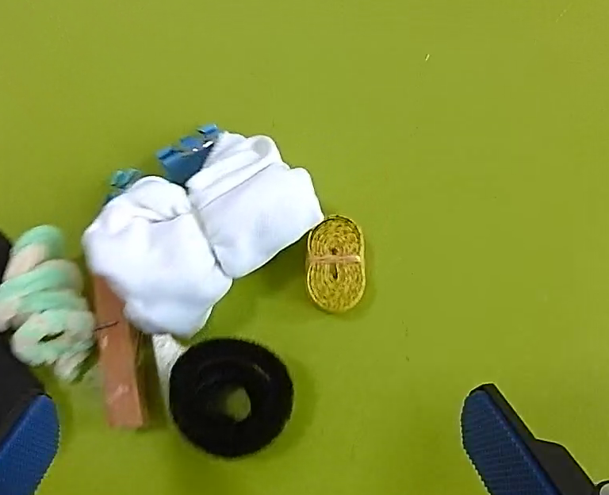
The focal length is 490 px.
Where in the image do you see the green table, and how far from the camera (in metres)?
(416, 21), 0.196 metres

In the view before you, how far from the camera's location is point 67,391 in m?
0.155

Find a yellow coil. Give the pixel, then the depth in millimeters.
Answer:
[337, 263], 153 millimeters

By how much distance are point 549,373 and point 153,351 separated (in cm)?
13.9

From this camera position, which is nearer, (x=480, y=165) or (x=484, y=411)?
(x=484, y=411)

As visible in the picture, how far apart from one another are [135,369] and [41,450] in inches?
2.14

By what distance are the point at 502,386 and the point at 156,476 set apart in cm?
12.1

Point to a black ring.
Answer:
(231, 398)

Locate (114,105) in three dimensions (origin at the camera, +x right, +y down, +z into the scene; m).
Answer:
(-0.079, -0.061, 0.189)

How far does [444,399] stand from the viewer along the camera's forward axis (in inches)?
5.99

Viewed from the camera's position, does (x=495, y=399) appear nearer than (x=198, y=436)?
Yes

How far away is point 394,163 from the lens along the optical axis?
0.177 metres

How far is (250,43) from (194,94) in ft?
0.111

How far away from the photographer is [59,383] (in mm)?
156

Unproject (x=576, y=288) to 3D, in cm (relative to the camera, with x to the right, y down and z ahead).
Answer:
(10.2, 1.5, 16.2)

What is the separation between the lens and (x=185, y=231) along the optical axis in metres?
0.135

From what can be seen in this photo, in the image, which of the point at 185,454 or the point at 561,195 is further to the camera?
the point at 561,195

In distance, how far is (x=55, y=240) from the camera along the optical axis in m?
0.148

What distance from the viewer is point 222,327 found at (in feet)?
0.528

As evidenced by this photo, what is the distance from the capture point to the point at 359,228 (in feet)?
0.557
